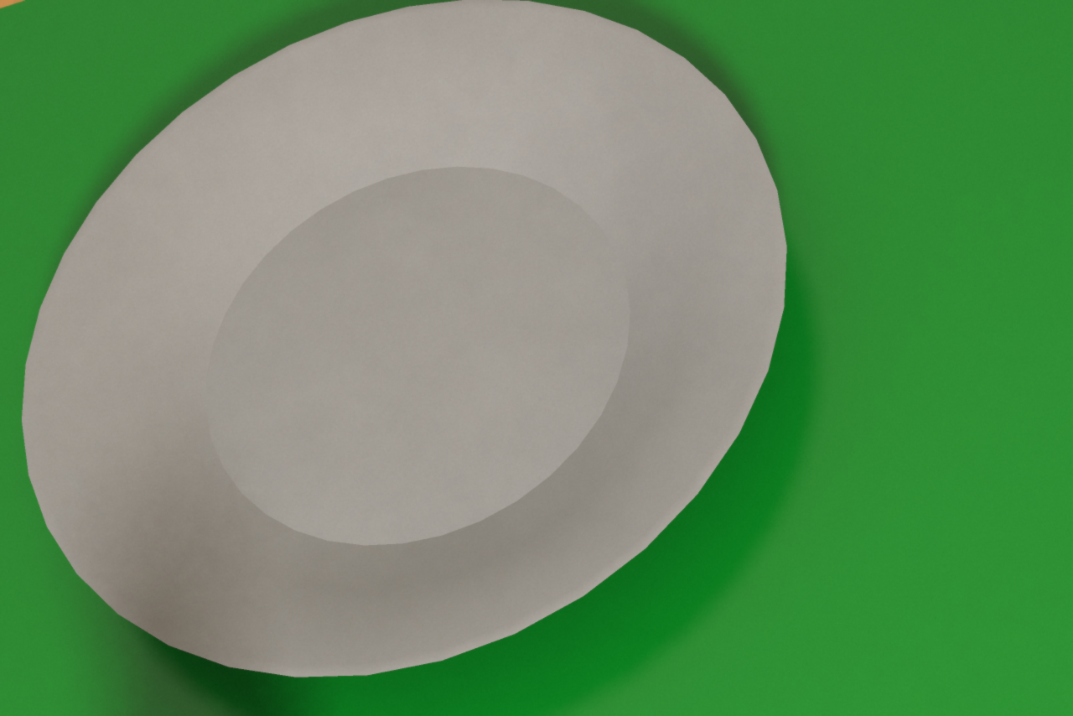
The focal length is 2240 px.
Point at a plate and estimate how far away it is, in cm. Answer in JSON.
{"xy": [404, 338], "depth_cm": 58.8}
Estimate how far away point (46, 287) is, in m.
0.639
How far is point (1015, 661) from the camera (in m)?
0.496
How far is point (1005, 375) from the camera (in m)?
0.536
